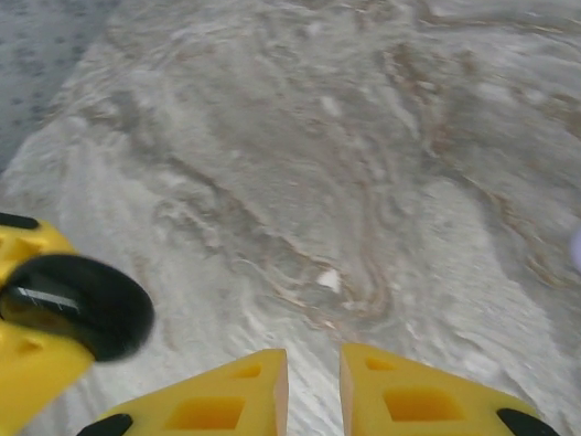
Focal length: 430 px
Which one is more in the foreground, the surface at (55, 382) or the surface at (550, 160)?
Should be the surface at (55, 382).
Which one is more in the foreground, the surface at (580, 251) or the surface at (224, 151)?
Should be the surface at (580, 251).
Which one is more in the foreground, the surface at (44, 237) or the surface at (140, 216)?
Should be the surface at (44, 237).
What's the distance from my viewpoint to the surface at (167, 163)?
Depth: 50 cm.
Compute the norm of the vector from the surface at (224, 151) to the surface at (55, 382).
Close to 36 cm.
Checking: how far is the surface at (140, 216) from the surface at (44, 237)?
They're about 34 cm apart.
